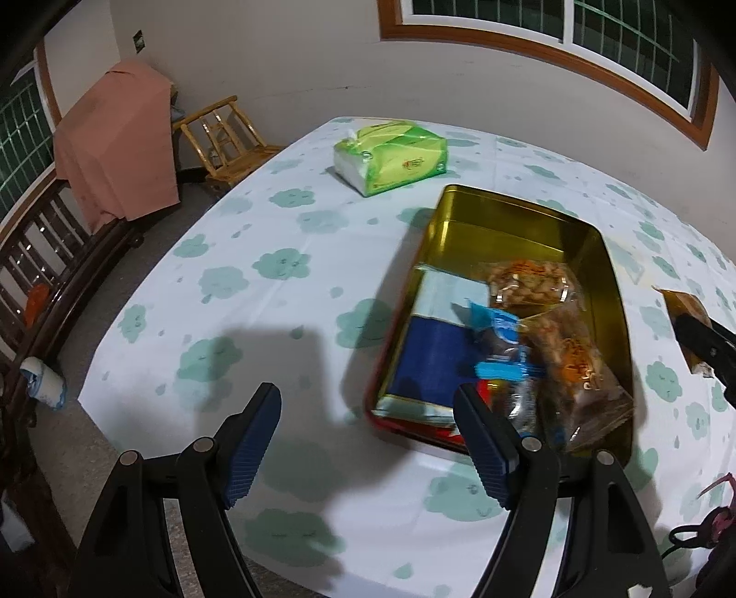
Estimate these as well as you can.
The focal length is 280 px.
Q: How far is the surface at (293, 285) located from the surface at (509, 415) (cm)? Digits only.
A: 21.1
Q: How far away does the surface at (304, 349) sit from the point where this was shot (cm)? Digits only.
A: 22.0
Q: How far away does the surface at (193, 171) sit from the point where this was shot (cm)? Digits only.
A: 179.4
